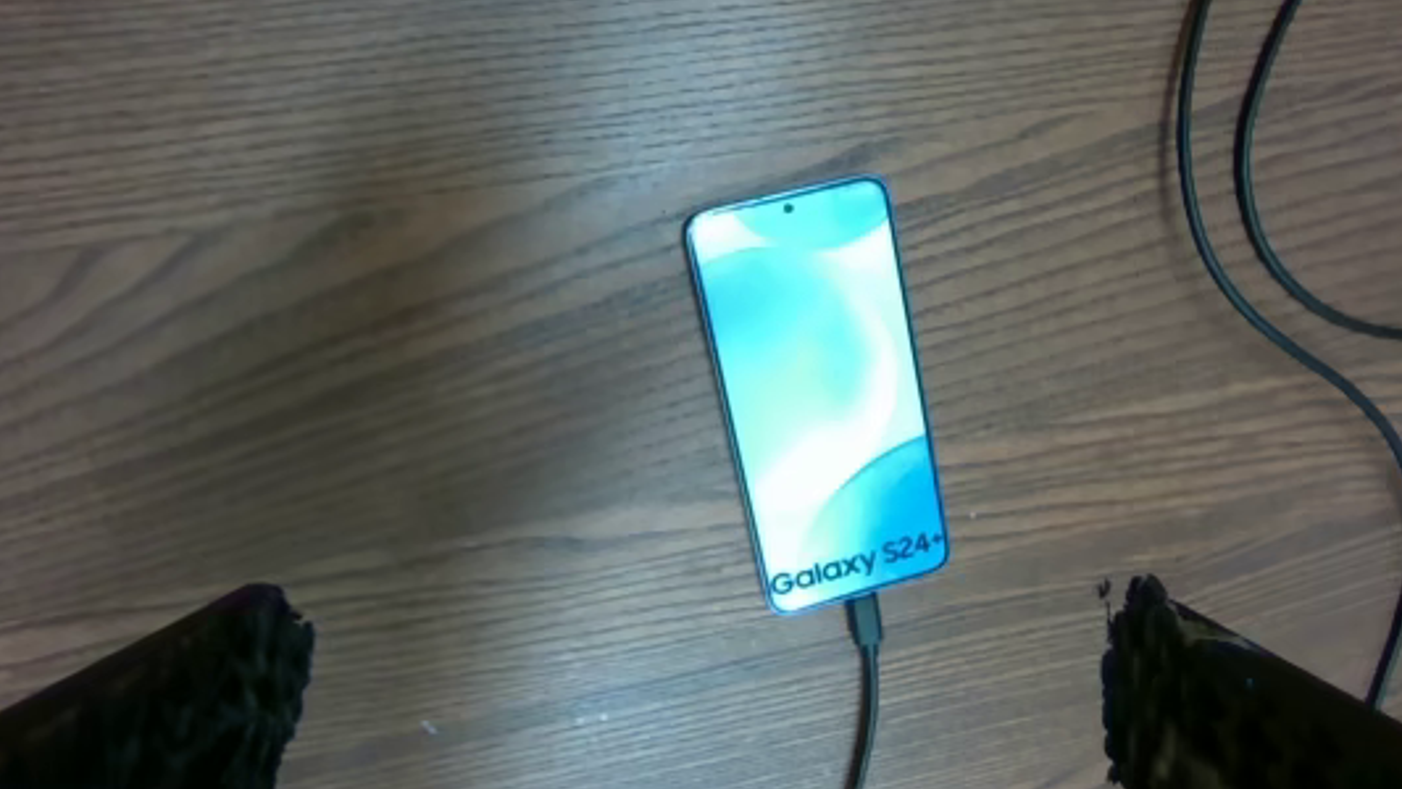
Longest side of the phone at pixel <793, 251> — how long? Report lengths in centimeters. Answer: 15.6 cm.
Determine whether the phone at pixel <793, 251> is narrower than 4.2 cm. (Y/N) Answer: N.
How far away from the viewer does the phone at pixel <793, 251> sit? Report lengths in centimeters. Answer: 30.6 cm.
